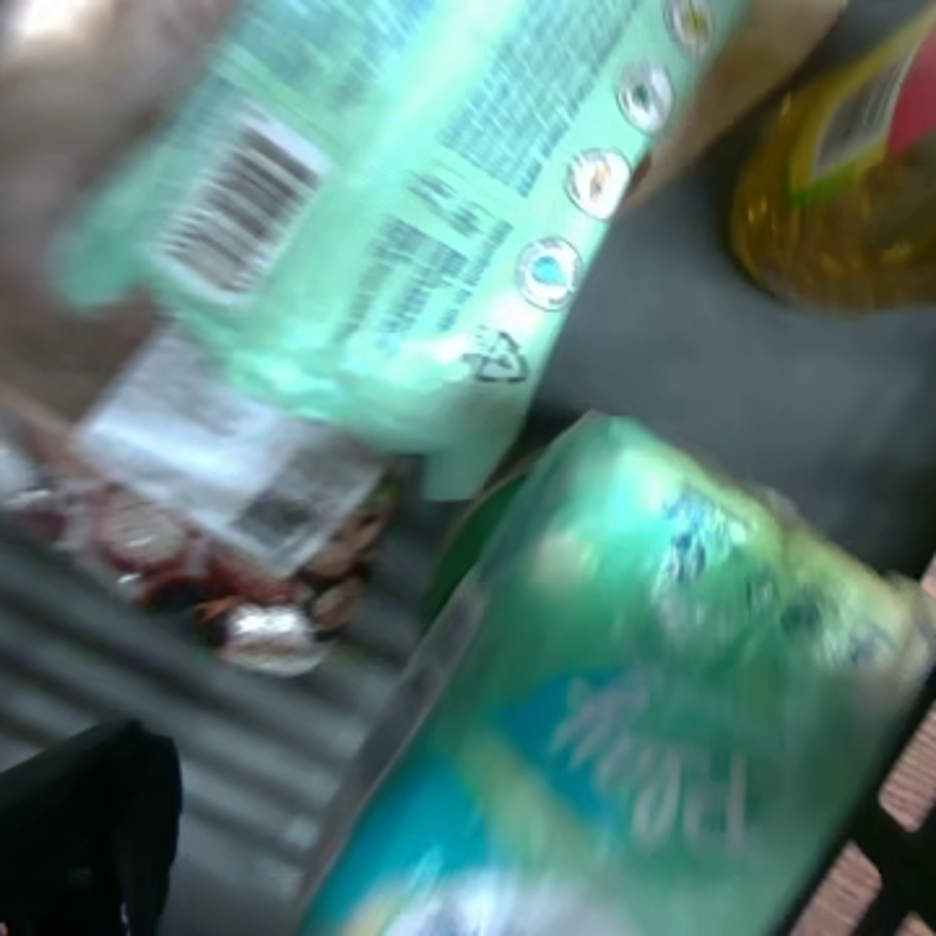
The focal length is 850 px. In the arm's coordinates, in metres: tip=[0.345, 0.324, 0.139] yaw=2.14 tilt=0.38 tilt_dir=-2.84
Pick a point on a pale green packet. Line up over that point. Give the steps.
Pale green packet: pixel (354, 217)
Where the gripper would land: (560, 768)
Error right in the picture ≈ -0.030 m
Error up in the picture ≈ 0.072 m
Picture right, in the arm's axes = (cos(yaw), sin(yaw)) = (cos(2.14), sin(2.14)) = (-0.539, 0.842)
Picture up, in the arm's axes = (-sin(yaw), cos(yaw)) = (-0.842, -0.539)
Move = error right * picture right + error up * picture up = -0.030 * (-0.539, 0.842) + 0.072 * (-0.842, -0.539) = (-0.044, -0.064) m
New position = tip + move = (0.345, 0.324) + (-0.044, -0.064) = (0.301, 0.260) m
Length of the move = sqrt((-0.044)^2 + (-0.064)^2) = 0.078 m
Lined up before the move (within 0.02 m)? 0.078 >= 0.02, so no
